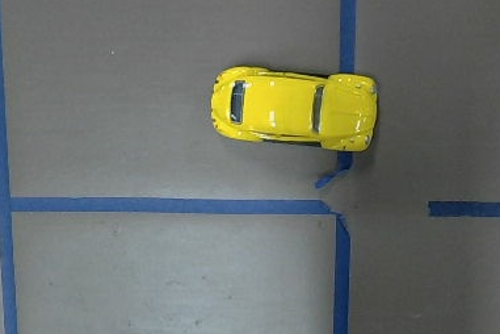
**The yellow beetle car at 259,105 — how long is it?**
Approximately 10.6 centimetres

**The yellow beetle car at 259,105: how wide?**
Approximately 4.2 centimetres

